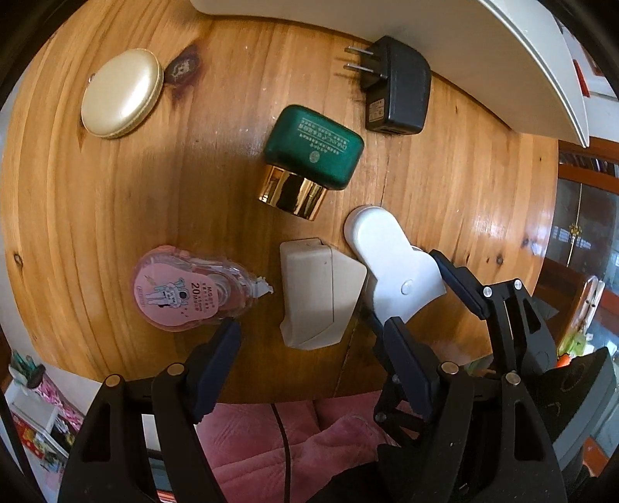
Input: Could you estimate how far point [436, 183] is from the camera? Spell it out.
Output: fourteen centimetres
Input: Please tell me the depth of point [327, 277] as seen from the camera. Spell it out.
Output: twelve centimetres
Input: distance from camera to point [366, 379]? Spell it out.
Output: nineteen centimetres
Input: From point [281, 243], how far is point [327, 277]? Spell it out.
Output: three centimetres
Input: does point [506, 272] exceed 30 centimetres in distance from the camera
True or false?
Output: false
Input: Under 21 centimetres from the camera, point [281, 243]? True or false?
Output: true
